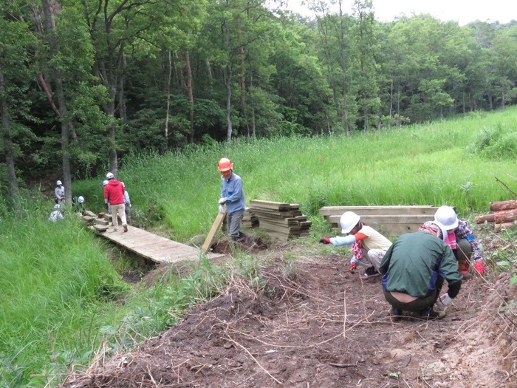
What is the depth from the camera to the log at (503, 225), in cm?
603.7
